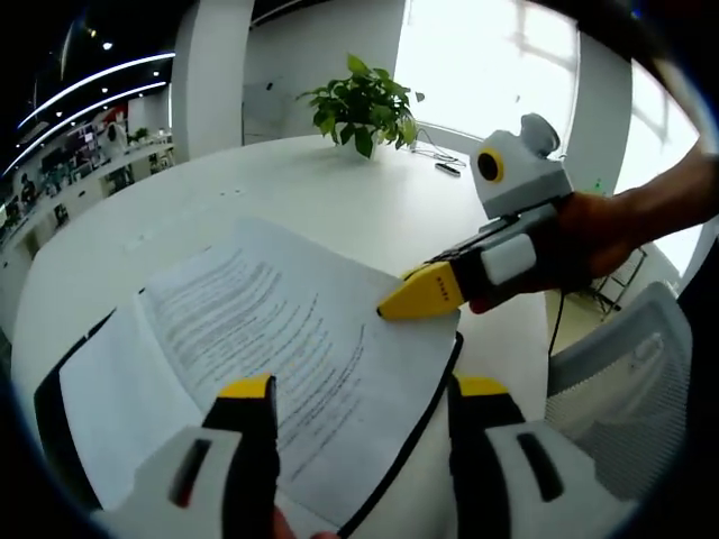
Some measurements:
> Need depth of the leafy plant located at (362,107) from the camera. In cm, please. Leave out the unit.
60.6
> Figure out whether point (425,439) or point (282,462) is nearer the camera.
point (282,462)
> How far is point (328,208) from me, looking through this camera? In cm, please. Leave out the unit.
40.2
